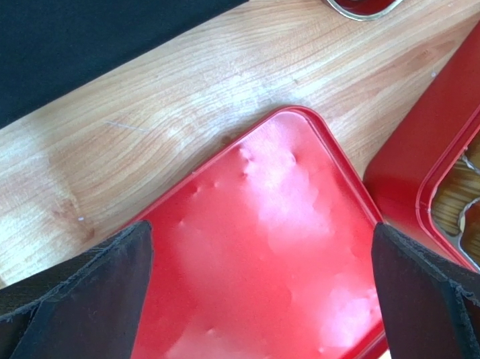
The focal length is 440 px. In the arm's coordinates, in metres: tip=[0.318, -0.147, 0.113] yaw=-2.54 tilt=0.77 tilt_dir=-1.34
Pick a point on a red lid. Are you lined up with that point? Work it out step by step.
Red lid: at (261, 267)
Where the gripper would land if it went straight down: (200, 184)
Offset right in the picture ≈ 0.039 m
Offset up in the picture ≈ -0.055 m
Picture right, in the arm's axes = (cos(yaw), sin(yaw)) = (cos(-2.54), sin(-2.54)) = (-0.824, -0.566)
Picture up, in the arm's axes = (-sin(yaw), cos(yaw)) = (0.566, -0.824)
Move = offset right · picture right + offset up · picture up = 0.039 · (-0.824, -0.566) + (-0.055) · (0.566, -0.824) = (-0.063, 0.023) m
New position = tip + move = (0.318, -0.147) + (-0.063, 0.023) = (0.255, -0.124) m
Distance to move = √((-0.063)² + 0.023²) = 0.067 m
Lined up (within 0.02 m)? 0.067 ≥ 0.02, so no
